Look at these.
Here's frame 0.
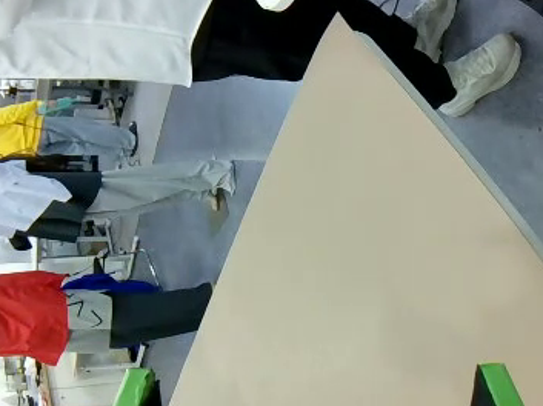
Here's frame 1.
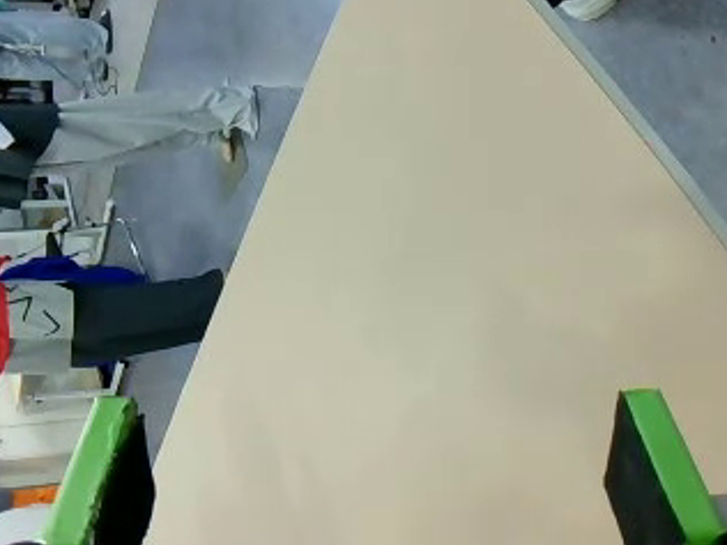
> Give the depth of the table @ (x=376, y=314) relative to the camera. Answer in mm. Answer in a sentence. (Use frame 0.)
From where the picture was taken, the table @ (x=376, y=314) is about 449 millimeters away.
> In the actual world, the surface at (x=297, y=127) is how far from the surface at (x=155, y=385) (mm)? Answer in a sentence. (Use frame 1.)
The distance from the surface at (x=297, y=127) to the surface at (x=155, y=385) is 3660 millimeters.
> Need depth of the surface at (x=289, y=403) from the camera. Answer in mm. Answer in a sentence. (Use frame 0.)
Looking through the camera, the surface at (x=289, y=403) is about 574 millimeters away.
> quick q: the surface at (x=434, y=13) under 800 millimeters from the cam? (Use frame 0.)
no
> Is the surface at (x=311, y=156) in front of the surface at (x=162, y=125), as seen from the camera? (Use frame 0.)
yes
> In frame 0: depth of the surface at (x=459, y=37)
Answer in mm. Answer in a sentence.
The surface at (x=459, y=37) sits 1434 millimeters from the camera.
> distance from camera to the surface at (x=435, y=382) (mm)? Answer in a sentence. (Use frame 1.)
The depth of the surface at (x=435, y=382) is 493 millimeters.
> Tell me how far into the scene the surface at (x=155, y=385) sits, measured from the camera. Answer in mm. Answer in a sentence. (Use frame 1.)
Measured from the camera, the surface at (x=155, y=385) is 4075 millimeters away.
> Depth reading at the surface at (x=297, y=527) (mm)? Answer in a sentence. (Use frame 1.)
Measured from the camera, the surface at (x=297, y=527) is 673 millimeters away.
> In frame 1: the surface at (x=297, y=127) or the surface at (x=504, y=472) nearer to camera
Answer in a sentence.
The nearer to the camera, of the surface at (x=297, y=127) and the surface at (x=504, y=472), is the surface at (x=504, y=472).
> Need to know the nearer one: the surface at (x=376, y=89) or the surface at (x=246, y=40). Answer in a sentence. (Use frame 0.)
In the comparison between the surface at (x=376, y=89) and the surface at (x=246, y=40), the closer to the camera is the surface at (x=376, y=89).
